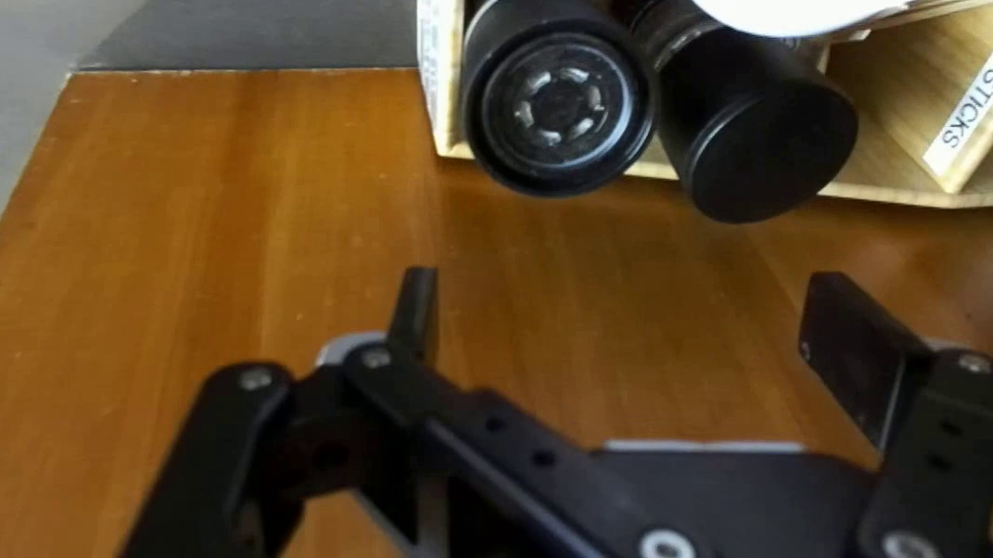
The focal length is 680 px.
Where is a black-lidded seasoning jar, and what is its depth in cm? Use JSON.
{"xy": [557, 77], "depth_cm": 20.9}
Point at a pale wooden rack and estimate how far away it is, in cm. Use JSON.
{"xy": [908, 69], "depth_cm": 31.1}
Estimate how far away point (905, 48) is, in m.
0.314
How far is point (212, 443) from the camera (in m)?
0.092
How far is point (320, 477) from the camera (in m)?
0.114
